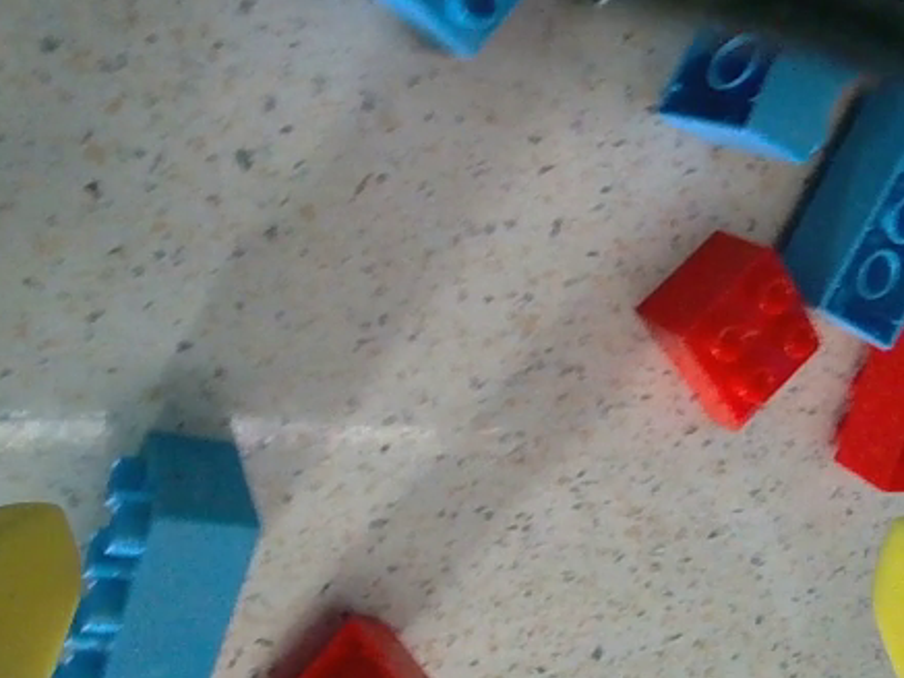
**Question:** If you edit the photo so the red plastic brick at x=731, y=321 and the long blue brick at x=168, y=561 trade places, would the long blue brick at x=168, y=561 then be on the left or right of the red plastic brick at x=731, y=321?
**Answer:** right

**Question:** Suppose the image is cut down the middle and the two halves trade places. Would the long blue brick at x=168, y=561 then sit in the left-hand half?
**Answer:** no

